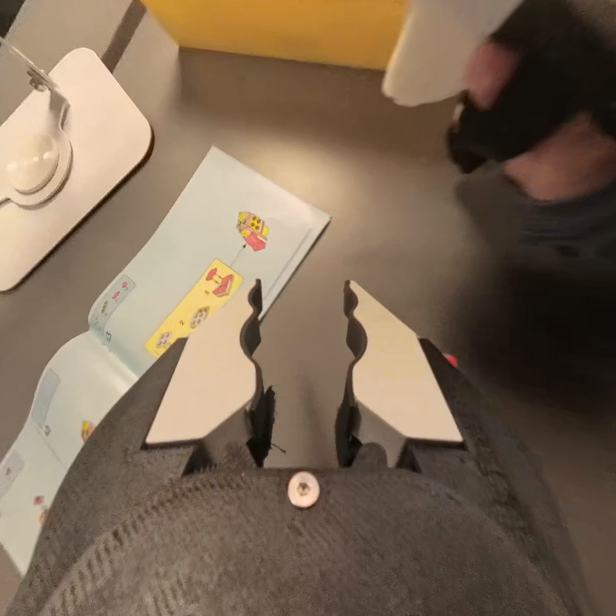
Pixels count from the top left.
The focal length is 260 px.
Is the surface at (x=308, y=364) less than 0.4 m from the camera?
yep
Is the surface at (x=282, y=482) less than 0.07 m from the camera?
yep
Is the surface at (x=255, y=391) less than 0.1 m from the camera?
yep
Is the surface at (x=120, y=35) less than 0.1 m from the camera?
nope
